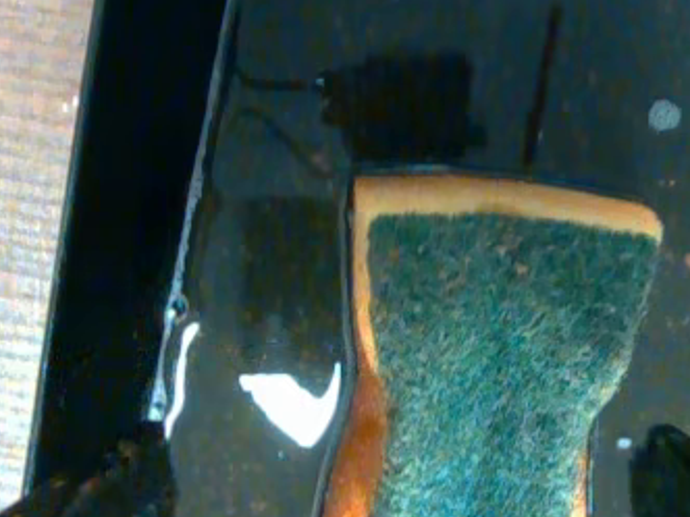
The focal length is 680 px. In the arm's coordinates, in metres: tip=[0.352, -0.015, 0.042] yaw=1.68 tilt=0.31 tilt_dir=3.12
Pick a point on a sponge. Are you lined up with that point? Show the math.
Sponge: at (503, 264)
Going straight down, the gripper lands at: (394, 411)
Error right in the picture ≈ 0.018 m
Error up in the picture ≈ 0.024 m
Picture right, in the arm's axes = (cos(yaw), sin(yaw)) = (cos(1.68), sin(1.68)) = (-0.109, 0.994)
Picture up, in the arm's axes = (-sin(yaw), cos(yaw)) = (-0.994, -0.109)
Move = error right · picture right + error up · picture up = 0.018 · (-0.109, 0.994) + 0.024 · (-0.994, -0.109) = (-0.026, 0.015) m
Goal = tip + move = (0.352, -0.015) + (-0.026, 0.015) = (0.326, 0.000) m
Distance to move = √((-0.026)² + 0.015²) = 0.030 m
Lined up (within 0.02 m)? 0.030 ≥ 0.02, so no
